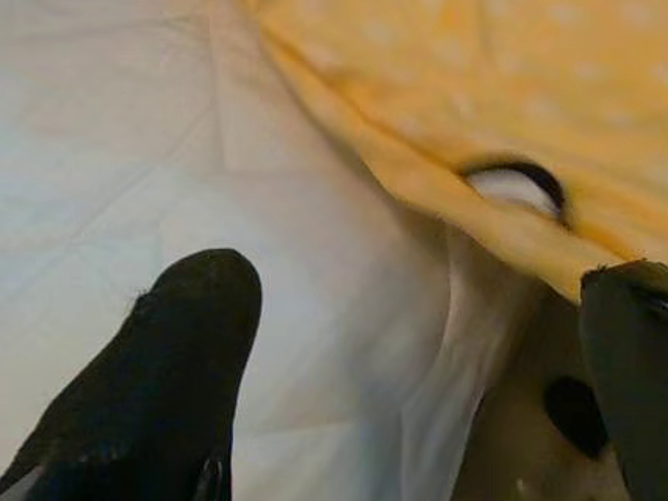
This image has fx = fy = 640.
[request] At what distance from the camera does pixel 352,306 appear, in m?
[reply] 0.264 m
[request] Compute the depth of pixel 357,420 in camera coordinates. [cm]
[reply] 26.2 cm
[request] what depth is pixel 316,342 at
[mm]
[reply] 258 mm
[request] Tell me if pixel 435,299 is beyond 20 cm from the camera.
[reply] yes
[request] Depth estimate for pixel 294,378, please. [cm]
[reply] 25.4 cm
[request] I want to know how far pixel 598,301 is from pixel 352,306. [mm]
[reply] 172 mm
